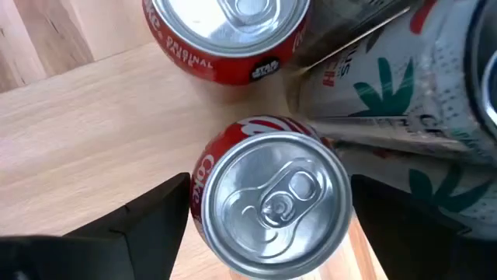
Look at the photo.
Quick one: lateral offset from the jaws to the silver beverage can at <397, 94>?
right by 35 mm

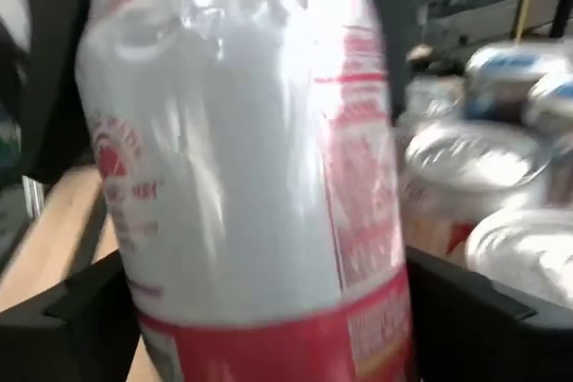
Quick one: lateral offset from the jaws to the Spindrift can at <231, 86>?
left by 12 mm

